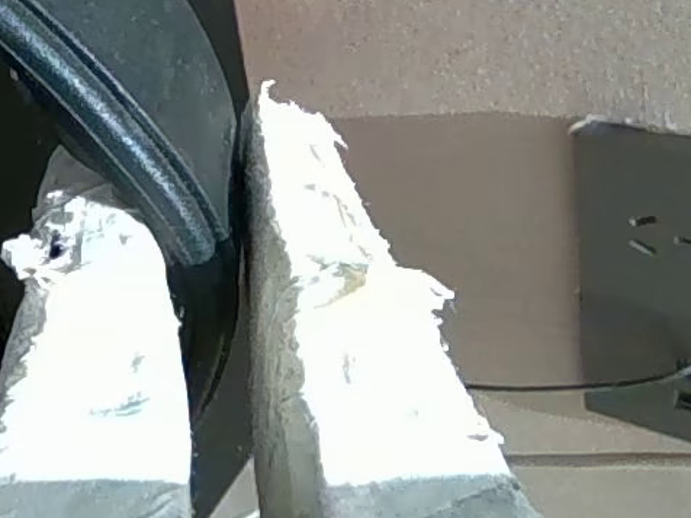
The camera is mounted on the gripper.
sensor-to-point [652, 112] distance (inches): 13.5
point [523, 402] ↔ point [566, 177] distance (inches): 6.0
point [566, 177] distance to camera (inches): 14.9
